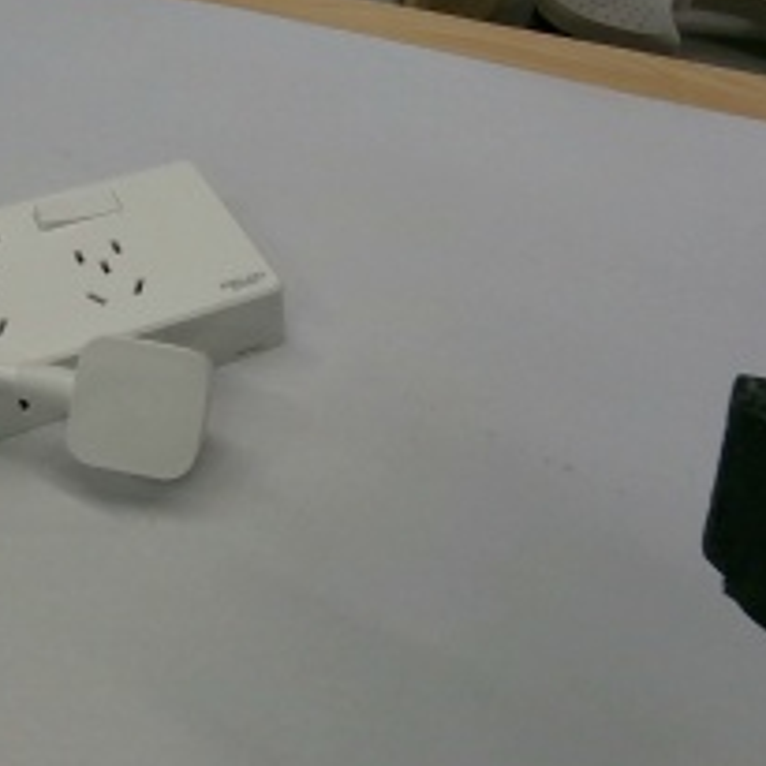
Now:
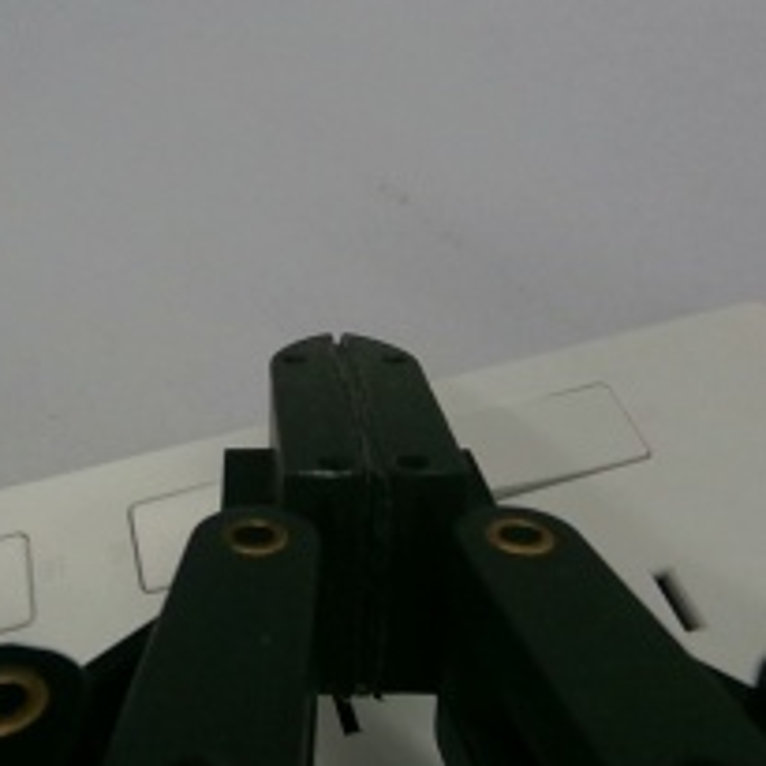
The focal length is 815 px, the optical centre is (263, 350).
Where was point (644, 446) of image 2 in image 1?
[120, 206]
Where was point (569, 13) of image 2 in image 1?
[179, 65]
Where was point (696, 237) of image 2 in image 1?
[210, 158]
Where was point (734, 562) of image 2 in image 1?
[141, 233]
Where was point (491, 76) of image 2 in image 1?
[128, 98]
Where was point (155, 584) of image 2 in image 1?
out of view
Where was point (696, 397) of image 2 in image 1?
[147, 191]
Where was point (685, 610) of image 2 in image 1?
[119, 248]
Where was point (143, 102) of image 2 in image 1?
out of view
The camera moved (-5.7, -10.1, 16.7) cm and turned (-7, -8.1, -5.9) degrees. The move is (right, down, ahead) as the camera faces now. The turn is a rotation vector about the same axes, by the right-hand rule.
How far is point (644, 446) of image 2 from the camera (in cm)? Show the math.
In image 1: (120, 206)
Lens distortion: small
Corrected for the turn = (120, 206) rotated by (7, 8.1, 5.9) degrees = (255, 95)
Disparity in x = 255 - 644 = -389 px
Pixels from centre = 255 - 263 = -8 px
Depth = (focal length * move right - pixels from centre * move ahead) / disparity = (815 * (-5.7) - (-8) * 16.7) / (-389) = (-4645.5 - (-133.6)) / (-389) = -4511.9 / (-389) = 11.6 cm
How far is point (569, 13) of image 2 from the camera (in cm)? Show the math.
In image 1: (179, 65)
Lens distortion: small
Corrected for the turn = (179, 65) rotated by (7, 8.1, 5.9) degrees = (330, -53)
Disparity in x = 330 - 569 = -239 px
Pixels from centre = 330 - 263 = 67 px
Depth = (focal length * move right - pixels from centre * move ahead) / disparity = (815 * (-5.7) - 67 * 16.7) / (-239) = (-4645.5 - 1118.9) / (-239) = -5764.4 / (-239) = 24.1 cm
